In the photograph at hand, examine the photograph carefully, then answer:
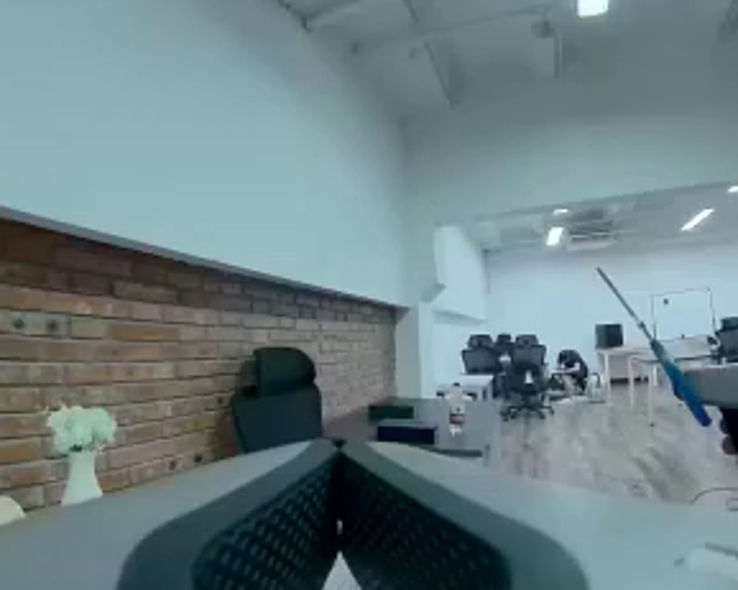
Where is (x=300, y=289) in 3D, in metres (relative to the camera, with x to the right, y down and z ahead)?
(-0.328, -0.022, 1.818)

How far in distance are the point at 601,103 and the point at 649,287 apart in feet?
16.396

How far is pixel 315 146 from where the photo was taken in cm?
178.6

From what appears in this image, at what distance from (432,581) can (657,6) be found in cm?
361.3

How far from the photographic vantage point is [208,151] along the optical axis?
1.105m

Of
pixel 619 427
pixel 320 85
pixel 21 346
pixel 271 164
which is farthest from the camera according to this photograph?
pixel 619 427

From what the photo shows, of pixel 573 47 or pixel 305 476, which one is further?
pixel 573 47

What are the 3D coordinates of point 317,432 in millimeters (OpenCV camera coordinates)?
(-208, 584, 1588)

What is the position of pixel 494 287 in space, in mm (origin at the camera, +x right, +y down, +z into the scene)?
(2314, -118, 7032)

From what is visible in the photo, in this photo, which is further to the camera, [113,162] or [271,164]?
[271,164]

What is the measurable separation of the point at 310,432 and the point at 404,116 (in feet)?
9.418

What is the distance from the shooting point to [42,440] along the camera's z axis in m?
0.712

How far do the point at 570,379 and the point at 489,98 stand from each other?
16.484 ft

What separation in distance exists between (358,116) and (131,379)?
81.93 inches

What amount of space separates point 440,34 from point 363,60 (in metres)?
0.585

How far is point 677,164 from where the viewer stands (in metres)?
2.487

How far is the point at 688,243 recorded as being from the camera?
606.3 cm

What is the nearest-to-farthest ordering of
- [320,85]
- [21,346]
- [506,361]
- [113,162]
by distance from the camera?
1. [21,346]
2. [113,162]
3. [320,85]
4. [506,361]

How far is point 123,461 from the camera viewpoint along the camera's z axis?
2.999ft

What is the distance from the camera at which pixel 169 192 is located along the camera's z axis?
963 mm

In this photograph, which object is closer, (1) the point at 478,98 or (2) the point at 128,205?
(2) the point at 128,205

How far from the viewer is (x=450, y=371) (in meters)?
5.115

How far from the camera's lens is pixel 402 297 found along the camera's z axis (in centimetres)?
286.9
